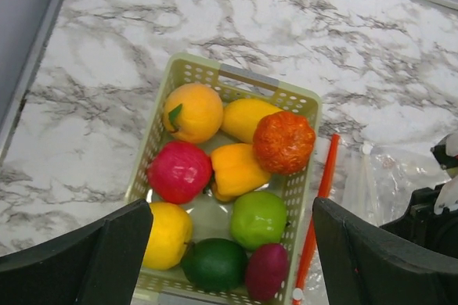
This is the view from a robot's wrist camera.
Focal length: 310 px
the pale green basket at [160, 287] lateral position vs fingertips = Left: 3.5 inches
the glossy yellow toy fruit at [171, 234] left/right from fingers = Left: 3.1 inches
the red fruit at [179, 173] fingertip range = 8.9 inches
L/R offset from the fingertips to the green fruit at [260, 212] = Right: 1.0 inches
